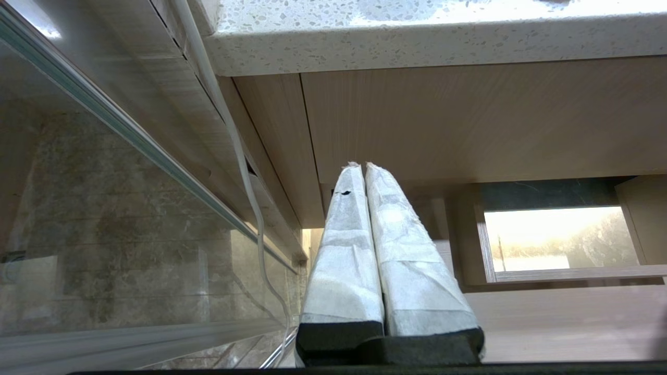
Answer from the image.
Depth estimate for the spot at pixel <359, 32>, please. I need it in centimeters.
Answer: 20.8
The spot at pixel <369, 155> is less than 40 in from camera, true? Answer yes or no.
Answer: yes
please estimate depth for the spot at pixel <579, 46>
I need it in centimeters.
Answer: 22.4
